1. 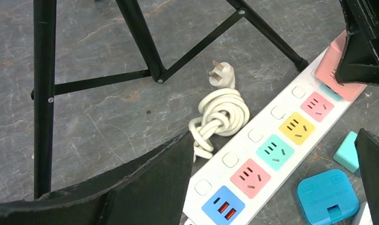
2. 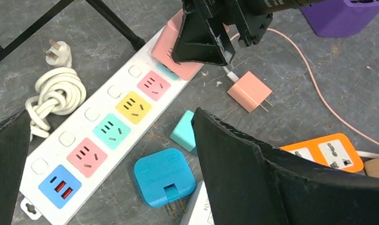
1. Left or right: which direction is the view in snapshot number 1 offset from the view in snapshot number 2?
left
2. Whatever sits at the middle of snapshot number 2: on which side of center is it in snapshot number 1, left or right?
right
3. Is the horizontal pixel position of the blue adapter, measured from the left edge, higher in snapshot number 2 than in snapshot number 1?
no
